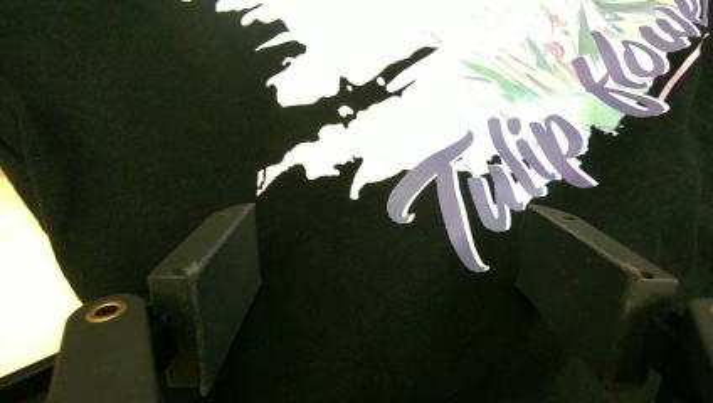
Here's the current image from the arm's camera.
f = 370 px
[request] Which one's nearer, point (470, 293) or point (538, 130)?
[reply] point (470, 293)
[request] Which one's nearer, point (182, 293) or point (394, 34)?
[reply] point (182, 293)
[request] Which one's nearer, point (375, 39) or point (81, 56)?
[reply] point (81, 56)
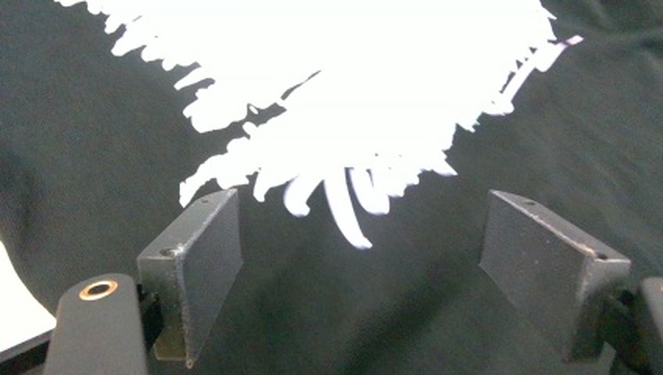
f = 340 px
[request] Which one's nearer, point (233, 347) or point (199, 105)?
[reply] point (233, 347)
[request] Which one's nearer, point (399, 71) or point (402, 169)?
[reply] point (402, 169)
